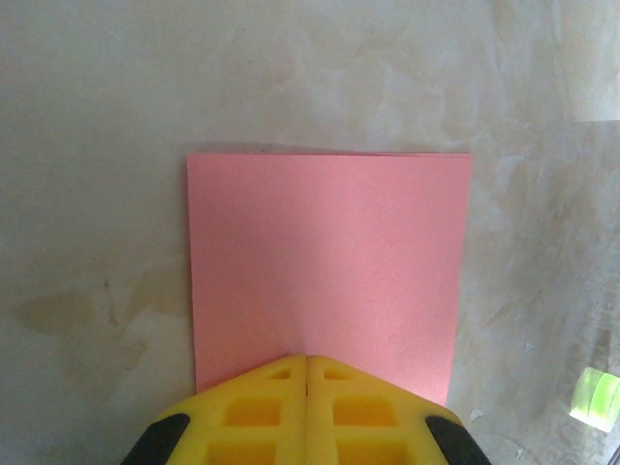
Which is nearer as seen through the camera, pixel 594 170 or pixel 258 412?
pixel 258 412

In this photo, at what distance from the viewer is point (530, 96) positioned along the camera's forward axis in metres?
0.146

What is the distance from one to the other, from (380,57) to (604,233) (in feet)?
0.788

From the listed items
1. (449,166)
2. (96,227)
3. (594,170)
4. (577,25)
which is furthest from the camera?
(594,170)

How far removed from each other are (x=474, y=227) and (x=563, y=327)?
0.144 meters

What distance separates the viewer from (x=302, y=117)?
82 millimetres

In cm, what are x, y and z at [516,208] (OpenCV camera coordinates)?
(8.8, -1.1, 15.7)

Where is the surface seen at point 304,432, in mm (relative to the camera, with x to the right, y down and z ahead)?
(0, 31, 60)

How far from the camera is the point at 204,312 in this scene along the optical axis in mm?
75

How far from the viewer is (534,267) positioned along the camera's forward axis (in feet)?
0.590

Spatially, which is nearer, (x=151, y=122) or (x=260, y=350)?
(x=151, y=122)

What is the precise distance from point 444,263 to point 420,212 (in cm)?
2.3

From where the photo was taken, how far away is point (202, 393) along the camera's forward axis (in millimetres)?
72

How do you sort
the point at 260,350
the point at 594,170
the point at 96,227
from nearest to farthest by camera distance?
1. the point at 96,227
2. the point at 260,350
3. the point at 594,170

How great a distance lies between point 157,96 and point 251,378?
56 millimetres

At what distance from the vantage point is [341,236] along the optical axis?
0.094 m

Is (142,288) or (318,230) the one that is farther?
(318,230)

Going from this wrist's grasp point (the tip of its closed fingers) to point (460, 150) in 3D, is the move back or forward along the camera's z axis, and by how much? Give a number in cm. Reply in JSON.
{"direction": "forward", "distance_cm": 2.9}

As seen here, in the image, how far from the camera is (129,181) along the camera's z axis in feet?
0.206

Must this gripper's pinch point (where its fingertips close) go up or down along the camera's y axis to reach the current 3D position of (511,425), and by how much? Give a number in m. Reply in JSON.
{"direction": "down", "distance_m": 0.067}

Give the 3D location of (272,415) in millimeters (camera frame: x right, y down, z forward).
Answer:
(-6, 35, 73)

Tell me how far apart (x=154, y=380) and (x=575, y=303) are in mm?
256

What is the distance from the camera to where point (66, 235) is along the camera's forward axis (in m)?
0.058

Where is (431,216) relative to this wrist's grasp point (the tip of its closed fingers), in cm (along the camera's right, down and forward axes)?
(3.8, -4.0, 2.2)

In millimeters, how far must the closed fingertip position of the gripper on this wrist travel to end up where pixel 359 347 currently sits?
19

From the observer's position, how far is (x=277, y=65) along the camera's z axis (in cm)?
7.6

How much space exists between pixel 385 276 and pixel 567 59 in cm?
13.7
